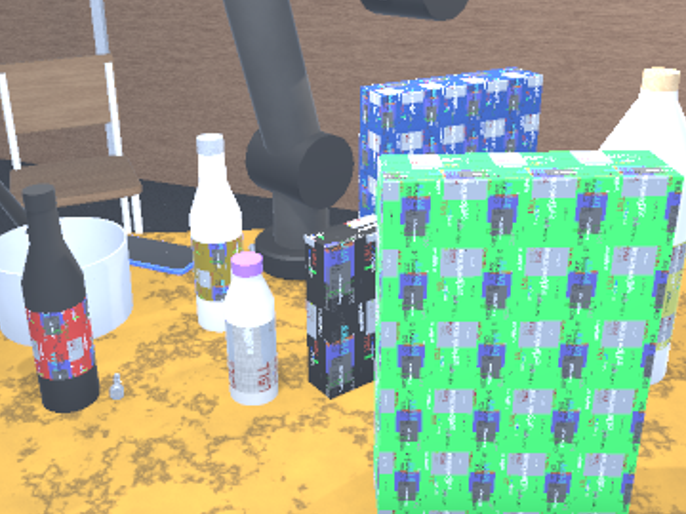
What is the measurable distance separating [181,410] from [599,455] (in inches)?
15.21

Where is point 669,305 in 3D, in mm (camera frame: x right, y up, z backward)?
(314, -45, -795)

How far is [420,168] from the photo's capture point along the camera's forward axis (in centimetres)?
54.3

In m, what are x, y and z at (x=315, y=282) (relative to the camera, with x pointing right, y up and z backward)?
(-0.028, -0.025, -0.759)

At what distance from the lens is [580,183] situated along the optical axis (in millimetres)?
525

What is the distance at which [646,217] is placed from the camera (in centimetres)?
53.7

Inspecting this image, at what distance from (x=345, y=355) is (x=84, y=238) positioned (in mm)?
420

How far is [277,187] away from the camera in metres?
1.001

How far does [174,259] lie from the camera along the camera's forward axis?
3.511 ft

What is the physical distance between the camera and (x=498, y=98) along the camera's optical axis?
839 mm

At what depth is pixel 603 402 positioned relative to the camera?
0.600 metres

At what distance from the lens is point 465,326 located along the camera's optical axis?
569 mm

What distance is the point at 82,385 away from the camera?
0.766m

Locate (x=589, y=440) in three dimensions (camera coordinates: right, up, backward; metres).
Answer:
(0.183, -0.136, -0.615)
